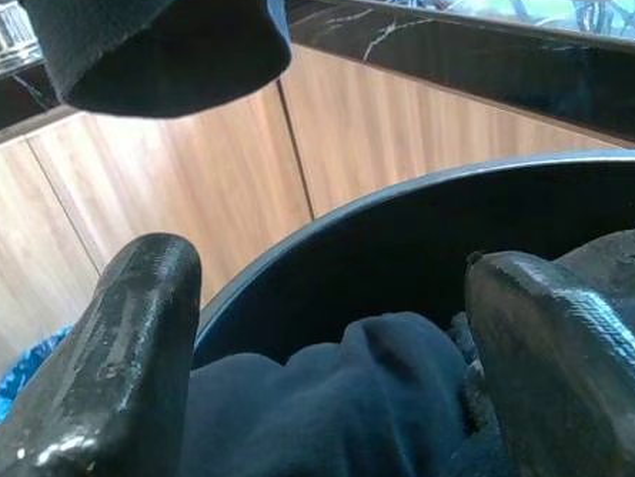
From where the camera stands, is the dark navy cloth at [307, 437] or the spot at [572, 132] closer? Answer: the dark navy cloth at [307, 437]
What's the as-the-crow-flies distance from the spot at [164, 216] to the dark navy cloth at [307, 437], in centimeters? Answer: 113.3 centimeters
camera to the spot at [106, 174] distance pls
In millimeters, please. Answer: 1102 millimeters
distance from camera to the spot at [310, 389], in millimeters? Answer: 168 millimeters
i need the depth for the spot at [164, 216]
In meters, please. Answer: 1.225 meters
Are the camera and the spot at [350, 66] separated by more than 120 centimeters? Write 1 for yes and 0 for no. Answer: 0
